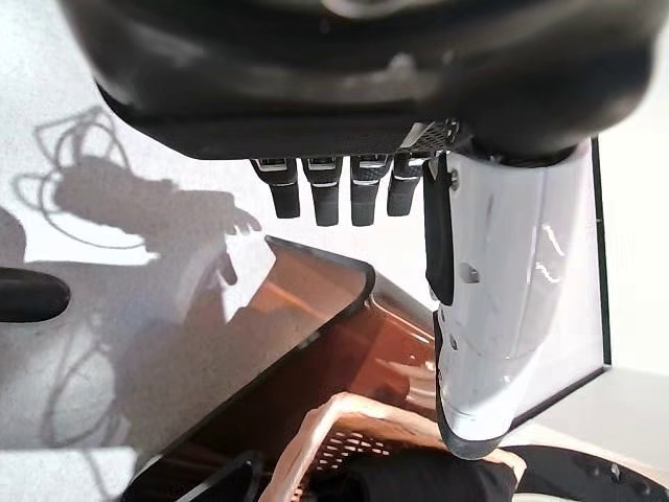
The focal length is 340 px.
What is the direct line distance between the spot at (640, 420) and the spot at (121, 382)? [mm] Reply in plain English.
About 1026 millimeters apart.

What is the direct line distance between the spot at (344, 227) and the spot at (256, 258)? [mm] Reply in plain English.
About 140 millimeters apart.

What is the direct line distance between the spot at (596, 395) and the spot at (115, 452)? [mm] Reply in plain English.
About 1090 millimeters apart.

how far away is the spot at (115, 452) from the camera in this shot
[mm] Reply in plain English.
Estimated at 372 millimeters.

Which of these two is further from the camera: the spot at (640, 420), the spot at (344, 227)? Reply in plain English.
The farther one is the spot at (640, 420).

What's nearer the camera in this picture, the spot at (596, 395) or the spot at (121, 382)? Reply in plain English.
The spot at (121, 382) is in front.

